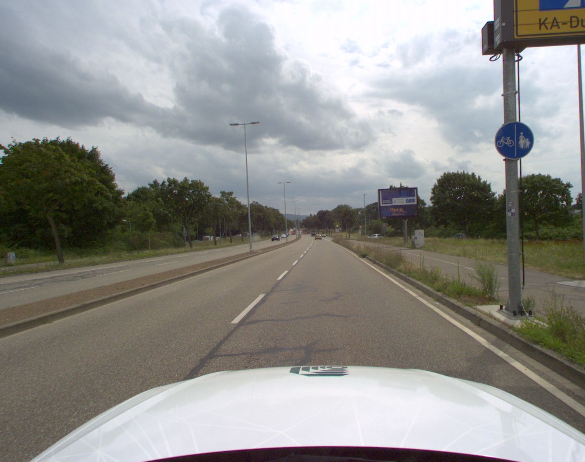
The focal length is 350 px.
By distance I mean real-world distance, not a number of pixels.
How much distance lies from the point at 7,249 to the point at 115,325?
1270 inches

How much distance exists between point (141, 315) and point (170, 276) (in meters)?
5.36

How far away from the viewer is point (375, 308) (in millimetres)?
7016

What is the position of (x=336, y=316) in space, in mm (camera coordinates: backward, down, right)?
(-6316, 1530, 816)

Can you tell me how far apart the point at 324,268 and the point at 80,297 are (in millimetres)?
9266

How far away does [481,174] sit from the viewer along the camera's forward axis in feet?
187

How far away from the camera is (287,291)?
30.3 feet

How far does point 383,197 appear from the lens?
3323 centimetres

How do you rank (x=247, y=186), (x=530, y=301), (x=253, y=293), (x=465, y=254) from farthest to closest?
(x=247, y=186) → (x=465, y=254) → (x=253, y=293) → (x=530, y=301)

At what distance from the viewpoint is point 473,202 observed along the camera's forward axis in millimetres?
56050

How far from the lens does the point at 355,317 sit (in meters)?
6.29

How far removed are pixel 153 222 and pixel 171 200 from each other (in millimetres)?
3832

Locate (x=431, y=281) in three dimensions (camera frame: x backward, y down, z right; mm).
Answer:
(-8848, 1290, 3611)

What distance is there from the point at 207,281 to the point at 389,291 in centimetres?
591

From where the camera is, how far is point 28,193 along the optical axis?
2855cm

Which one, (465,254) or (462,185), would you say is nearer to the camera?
(465,254)

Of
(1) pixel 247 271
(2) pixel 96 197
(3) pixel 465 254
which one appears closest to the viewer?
(1) pixel 247 271

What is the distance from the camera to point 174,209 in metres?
49.0

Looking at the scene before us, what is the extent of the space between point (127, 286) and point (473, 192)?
2232 inches

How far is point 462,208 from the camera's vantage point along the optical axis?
5642cm

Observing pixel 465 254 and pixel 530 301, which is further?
pixel 465 254

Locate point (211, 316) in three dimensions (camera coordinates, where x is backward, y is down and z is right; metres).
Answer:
(-6.61, 1.56, -1.47)

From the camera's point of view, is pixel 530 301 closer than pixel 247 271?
Yes
